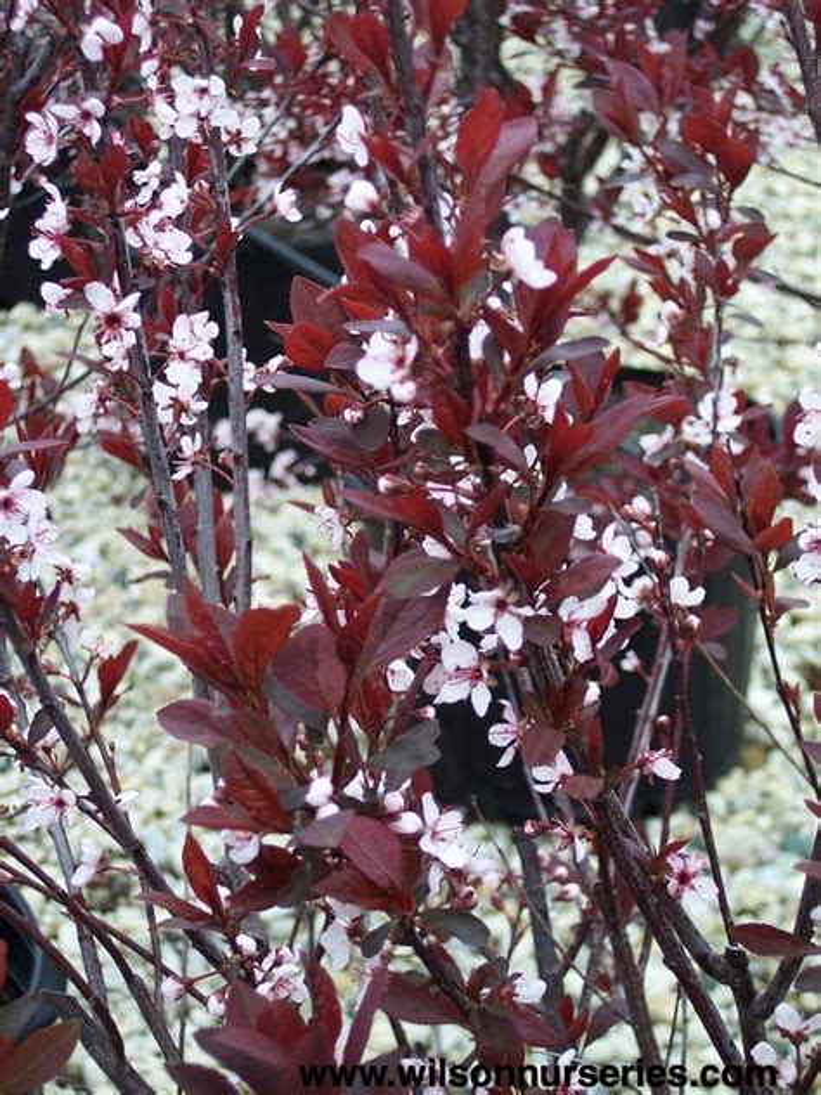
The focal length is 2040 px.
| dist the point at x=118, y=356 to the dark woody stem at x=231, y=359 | 9.5 cm. |
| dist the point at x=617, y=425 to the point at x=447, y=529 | 7.5 cm. |
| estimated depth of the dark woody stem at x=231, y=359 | 103.0 cm. |
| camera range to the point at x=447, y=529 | 76.4 cm. |
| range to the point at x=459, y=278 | 72.4 cm. |
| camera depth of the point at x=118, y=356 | 94.6 cm. |
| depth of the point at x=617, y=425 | 76.8 cm. |
